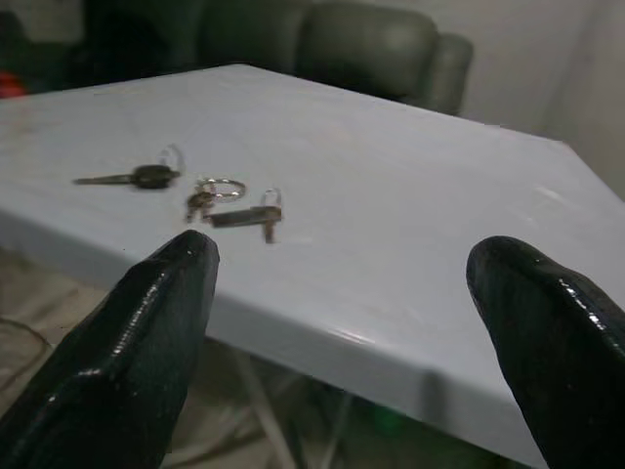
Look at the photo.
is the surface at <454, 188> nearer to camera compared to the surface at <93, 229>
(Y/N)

N

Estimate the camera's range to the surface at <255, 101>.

About 77 cm.

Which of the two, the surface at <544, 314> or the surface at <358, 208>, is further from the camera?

It's the surface at <358, 208>.

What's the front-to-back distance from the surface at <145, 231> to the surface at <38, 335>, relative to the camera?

Estimated 74 cm.

